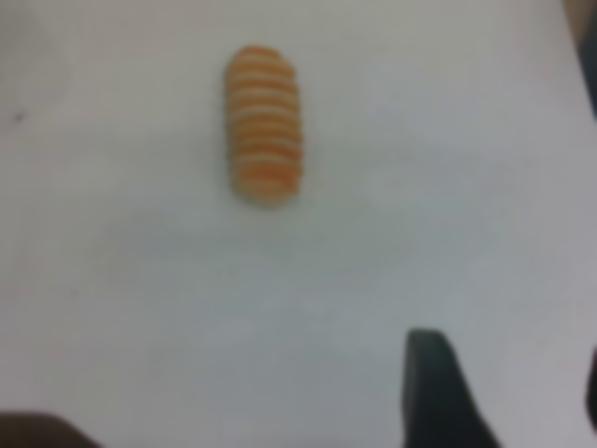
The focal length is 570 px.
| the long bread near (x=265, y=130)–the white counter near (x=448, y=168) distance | 16.6 cm |
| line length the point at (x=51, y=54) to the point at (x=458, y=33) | 38.9 cm |
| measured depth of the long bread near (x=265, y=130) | 45.6 cm |
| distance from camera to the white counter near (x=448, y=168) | 50.0 cm |
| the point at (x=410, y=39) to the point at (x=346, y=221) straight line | 21.4 cm |
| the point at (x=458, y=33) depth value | 56.9 cm |
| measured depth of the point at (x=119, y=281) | 43.7 cm |
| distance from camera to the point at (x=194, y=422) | 39.6 cm |
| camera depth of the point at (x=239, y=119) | 46.4 cm |
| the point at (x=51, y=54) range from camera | 52.6 cm |
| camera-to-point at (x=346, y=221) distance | 47.1 cm |
